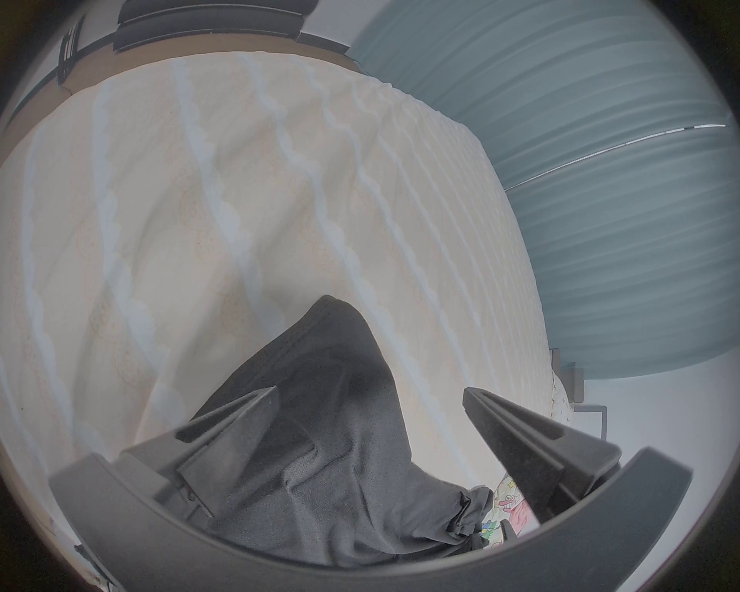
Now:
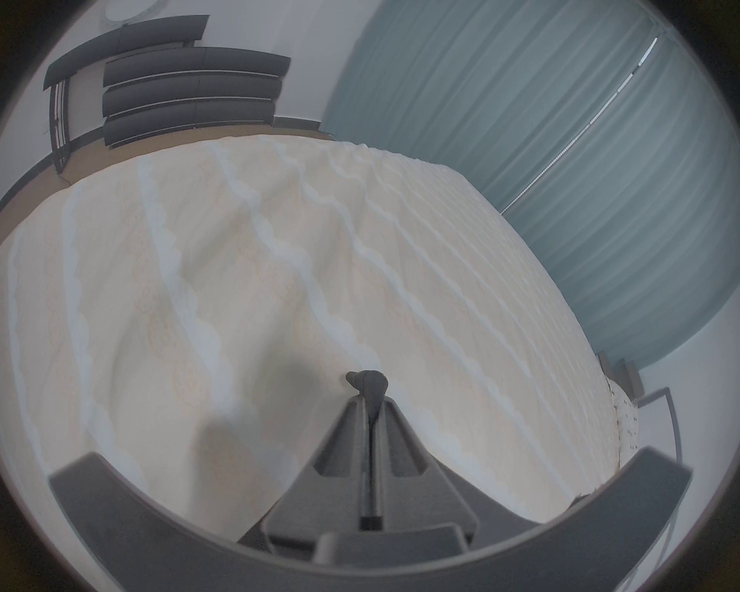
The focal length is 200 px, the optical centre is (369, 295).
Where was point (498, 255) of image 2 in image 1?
[485, 223]
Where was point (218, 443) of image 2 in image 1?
[227, 293]
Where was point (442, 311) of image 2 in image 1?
[418, 246]
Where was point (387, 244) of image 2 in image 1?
[386, 179]
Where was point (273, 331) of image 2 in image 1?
[284, 219]
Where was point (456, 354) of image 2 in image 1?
[420, 281]
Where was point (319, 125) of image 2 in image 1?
[347, 50]
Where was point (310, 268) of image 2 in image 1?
[319, 180]
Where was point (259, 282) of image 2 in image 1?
[277, 181]
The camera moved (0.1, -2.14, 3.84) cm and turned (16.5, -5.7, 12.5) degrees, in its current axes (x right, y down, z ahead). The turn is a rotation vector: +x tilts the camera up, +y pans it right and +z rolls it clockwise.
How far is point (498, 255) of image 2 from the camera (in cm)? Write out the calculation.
Match in image 1: (485, 223)
Lens distortion: too large to triangulate
Estimated depth ≈ 39.1 cm
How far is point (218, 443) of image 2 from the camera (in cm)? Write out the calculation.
Match in image 1: (227, 293)
Lens distortion: too large to triangulate
Estimated depth ≈ 6.3 cm
